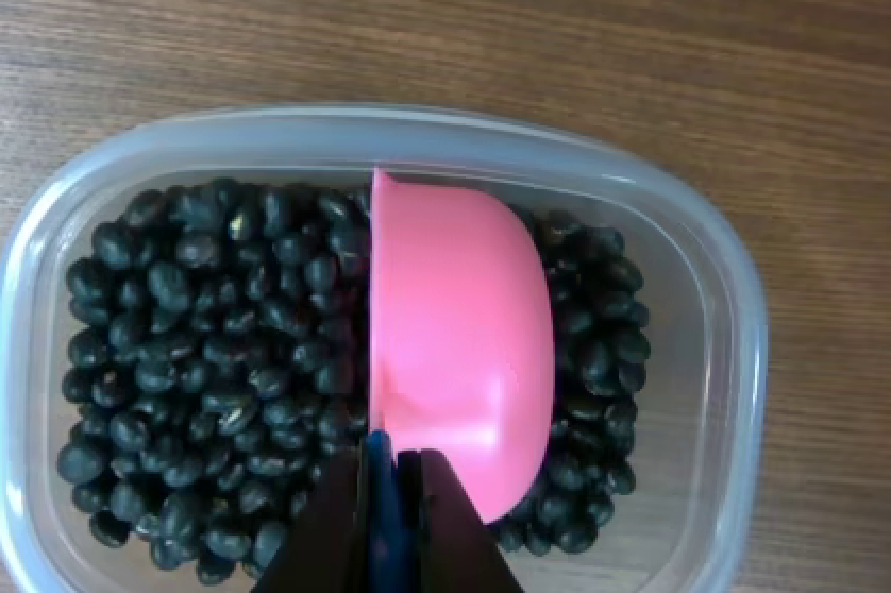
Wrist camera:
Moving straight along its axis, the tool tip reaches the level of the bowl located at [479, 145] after 2.5 in.
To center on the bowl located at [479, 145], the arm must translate right.
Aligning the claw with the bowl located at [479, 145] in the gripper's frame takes 0.7 in to the right and 1.1 in up.
